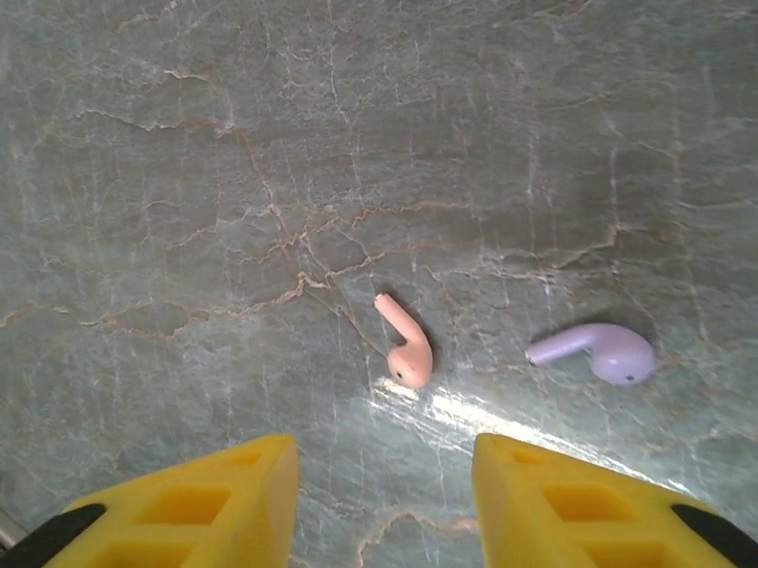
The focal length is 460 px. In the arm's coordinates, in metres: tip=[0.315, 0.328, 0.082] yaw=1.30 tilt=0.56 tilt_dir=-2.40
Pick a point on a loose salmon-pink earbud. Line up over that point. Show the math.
Loose salmon-pink earbud: at (412, 366)
Spot straight below the gripper: (478, 361)
Error right in the picture ≈ -0.018 m
Error up in the picture ≈ -0.001 m
Picture right, in the arm's axes = (cos(yaw), sin(yaw)) = (cos(1.30), sin(1.30)) = (0.267, 0.964)
Picture up, in the arm's axes = (-sin(yaw), cos(yaw)) = (-0.964, 0.267)
Move = error right * picture right + error up * picture up = -0.018 * (0.267, 0.964) + (-0.001) * (-0.964, 0.267) = (-0.004, -0.018) m
Target = tip + move = (0.315, 0.328) + (-0.004, -0.018) = (0.311, 0.310) m
Length of the move = sqrt((-0.004)^2 + (-0.018)^2) = 0.018 m
Lined up already (within 0.02 m)? 0.018 < 0.02, so yes
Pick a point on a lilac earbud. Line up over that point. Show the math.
Lilac earbud: at (597, 350)
Spot straight below the gripper: (478, 361)
Error right in the picture ≈ 0.034 m
Error up in the picture ≈ 0.011 m
Picture right, in the arm's axes = (cos(yaw), sin(yaw)) = (cos(1.30), sin(1.30)) = (0.267, 0.964)
Picture up, in the arm's axes = (-sin(yaw), cos(yaw)) = (-0.964, 0.267)
Move = error right * picture right + error up * picture up = 0.034 * (0.267, 0.964) + 0.011 * (-0.964, 0.267) = (-0.002, 0.036) m
Target = tip + move = (0.315, 0.328) + (-0.002, 0.036) = (0.313, 0.364) m
Length of the move = sqrt((-0.002)^2 + 0.036^2) = 0.036 m
Lined up already (within 0.02 m)? 0.036 >= 0.02, so no
